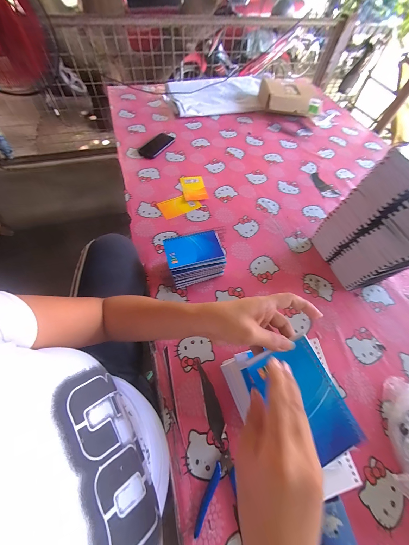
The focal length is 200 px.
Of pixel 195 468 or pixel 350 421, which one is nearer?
pixel 350 421

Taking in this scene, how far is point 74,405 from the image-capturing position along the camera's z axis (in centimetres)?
18.0

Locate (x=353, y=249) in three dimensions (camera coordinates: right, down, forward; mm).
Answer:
(373, -58, 510)

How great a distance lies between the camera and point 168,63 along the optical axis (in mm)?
1093

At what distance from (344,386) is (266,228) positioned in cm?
45.8

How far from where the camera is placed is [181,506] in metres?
0.337

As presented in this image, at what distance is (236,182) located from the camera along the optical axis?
76.0 cm

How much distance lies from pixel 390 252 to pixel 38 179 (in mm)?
1795

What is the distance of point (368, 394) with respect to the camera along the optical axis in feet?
1.438

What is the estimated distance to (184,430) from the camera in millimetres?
387

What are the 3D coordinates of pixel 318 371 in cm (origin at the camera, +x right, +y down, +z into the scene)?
(13.4, 11.7, 24.0)

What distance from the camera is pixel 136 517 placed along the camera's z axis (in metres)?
0.163

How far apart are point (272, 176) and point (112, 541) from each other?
0.921 metres

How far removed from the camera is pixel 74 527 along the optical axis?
13.3cm

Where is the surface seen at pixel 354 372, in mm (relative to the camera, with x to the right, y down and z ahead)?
(338, 225, 459)

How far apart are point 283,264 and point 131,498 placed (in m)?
0.553

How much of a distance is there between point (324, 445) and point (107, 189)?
173.3 centimetres

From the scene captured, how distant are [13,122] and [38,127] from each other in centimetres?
12.5

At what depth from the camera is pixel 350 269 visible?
20.93 inches

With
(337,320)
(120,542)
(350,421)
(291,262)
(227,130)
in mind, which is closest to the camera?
(120,542)

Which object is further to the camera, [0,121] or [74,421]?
[0,121]

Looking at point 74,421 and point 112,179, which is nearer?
point 74,421

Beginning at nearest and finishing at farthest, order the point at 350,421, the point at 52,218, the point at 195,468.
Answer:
1. the point at 350,421
2. the point at 195,468
3. the point at 52,218
